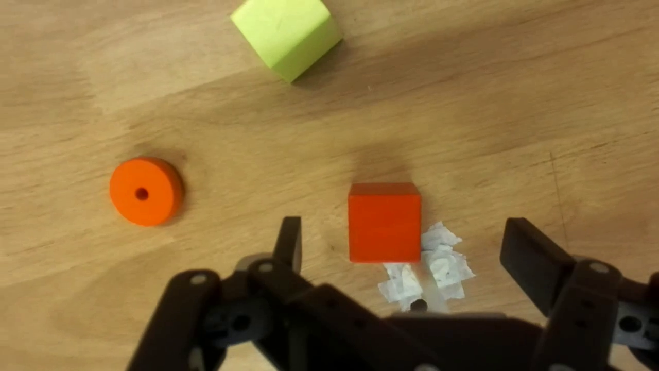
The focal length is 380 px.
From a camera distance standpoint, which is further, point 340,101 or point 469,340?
point 340,101

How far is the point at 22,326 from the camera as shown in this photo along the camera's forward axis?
0.232m

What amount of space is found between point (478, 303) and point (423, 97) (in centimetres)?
11.2

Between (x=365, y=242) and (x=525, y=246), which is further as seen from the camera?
(x=365, y=242)

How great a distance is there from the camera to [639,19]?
16.8 centimetres

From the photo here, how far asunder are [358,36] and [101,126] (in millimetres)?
142

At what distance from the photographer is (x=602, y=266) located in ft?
0.378

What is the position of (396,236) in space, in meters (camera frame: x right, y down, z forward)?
(0.029, 0.022, 0.167)

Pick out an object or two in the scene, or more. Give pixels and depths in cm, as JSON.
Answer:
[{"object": "red block", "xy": [385, 226], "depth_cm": 16.7}, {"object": "white tape", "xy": [447, 275], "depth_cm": 19.8}]

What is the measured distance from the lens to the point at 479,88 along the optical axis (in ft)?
0.590

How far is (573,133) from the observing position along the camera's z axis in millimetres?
180

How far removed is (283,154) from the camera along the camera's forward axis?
19.5cm

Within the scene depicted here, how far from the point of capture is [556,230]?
7.48 inches

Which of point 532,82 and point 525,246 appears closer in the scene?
point 525,246

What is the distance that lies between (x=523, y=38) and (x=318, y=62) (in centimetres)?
9.6

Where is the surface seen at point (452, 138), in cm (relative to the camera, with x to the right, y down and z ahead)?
(6.0, -2.4, 18.6)

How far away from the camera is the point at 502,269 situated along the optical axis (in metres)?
0.197

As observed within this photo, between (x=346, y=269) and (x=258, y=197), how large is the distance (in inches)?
2.40
